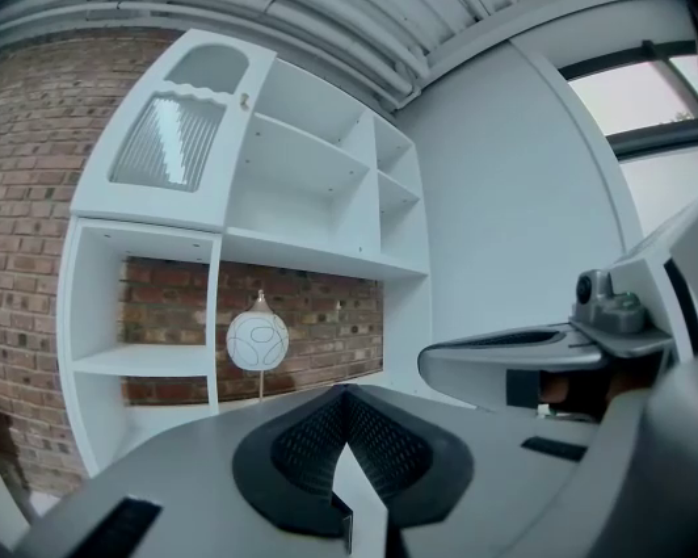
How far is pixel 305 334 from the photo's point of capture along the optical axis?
0.72 metres

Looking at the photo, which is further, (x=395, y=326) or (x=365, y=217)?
(x=395, y=326)

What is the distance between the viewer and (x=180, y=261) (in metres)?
0.49

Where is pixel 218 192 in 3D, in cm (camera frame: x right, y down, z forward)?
(-23.8, -16.2, 30.9)

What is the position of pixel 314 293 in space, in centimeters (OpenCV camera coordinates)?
(-13.7, 5.6, 76.9)

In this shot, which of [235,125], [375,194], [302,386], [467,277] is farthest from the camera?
[467,277]

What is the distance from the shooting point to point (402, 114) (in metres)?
1.30

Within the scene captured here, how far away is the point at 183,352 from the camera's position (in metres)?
0.36

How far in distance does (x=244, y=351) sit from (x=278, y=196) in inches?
21.12

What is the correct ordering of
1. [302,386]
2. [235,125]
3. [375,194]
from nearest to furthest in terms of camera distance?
[235,125]
[375,194]
[302,386]

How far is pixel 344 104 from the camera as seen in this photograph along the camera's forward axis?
62.5 centimetres

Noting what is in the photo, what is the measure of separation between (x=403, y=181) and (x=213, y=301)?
2.871ft

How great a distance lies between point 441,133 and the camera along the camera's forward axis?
3.383 feet

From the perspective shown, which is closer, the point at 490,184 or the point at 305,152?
the point at 305,152

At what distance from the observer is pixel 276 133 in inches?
17.44

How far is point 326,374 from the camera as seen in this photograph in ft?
2.48

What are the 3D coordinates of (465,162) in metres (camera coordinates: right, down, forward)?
(0.629, -0.634, 0.908)

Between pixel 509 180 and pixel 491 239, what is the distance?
29.9 centimetres

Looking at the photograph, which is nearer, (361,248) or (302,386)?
(361,248)

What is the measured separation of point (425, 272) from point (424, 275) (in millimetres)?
22

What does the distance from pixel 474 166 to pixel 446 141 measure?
28.0 centimetres

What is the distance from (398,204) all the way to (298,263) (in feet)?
1.71

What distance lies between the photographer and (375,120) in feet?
2.27
